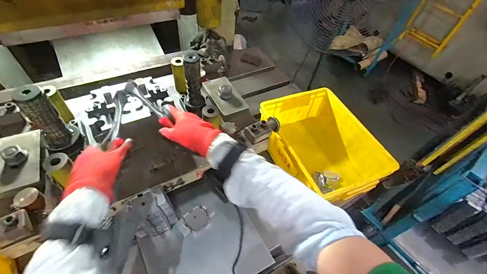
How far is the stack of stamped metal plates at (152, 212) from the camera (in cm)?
53.0
